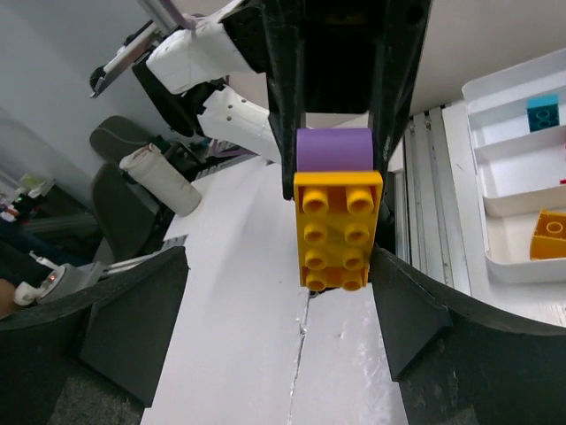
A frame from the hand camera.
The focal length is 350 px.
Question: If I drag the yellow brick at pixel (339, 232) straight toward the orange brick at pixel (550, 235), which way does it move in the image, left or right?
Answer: Right.

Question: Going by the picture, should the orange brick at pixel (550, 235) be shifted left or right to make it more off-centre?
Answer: Right.

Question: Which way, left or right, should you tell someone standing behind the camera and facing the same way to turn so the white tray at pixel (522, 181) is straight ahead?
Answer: Right.

